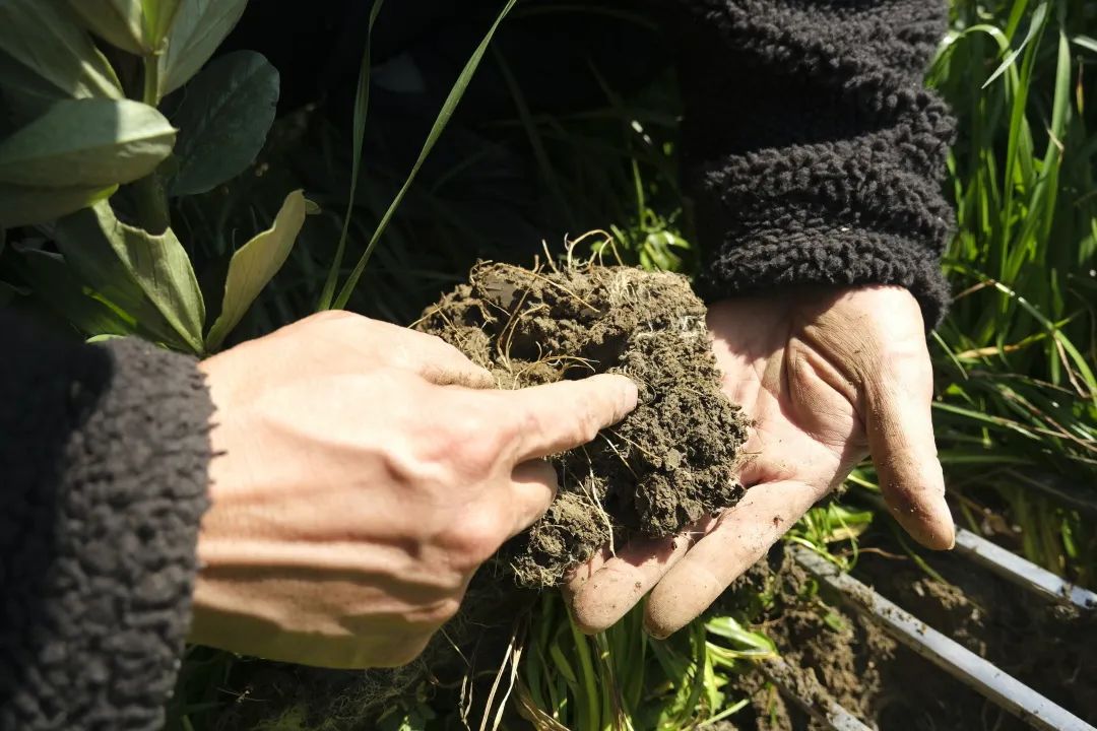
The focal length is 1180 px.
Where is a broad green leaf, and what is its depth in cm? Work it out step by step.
Position in the image: (257, 266)
Edges: (206, 348), (303, 195)
Size in the image = √((303 - 206)² + (348 - 195)²) = 181 px
Physical size ≈ 5.9 cm
Depth = focal length · physical size / size in the image = 1180 · 5.9 / 181 = 38.5 cm
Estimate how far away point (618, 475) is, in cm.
44.6
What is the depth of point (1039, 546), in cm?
56.5
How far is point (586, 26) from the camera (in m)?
0.592
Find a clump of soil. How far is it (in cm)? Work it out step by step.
Position in the image: (630, 452)
Edges: (534, 271), (680, 527)
Size in the image = √((680 - 534)² + (527 - 271)²) = 295 px
Physical size ≈ 11.2 cm
Depth = focal length · physical size / size in the image = 1180 · 11.2 / 295 = 44.8 cm
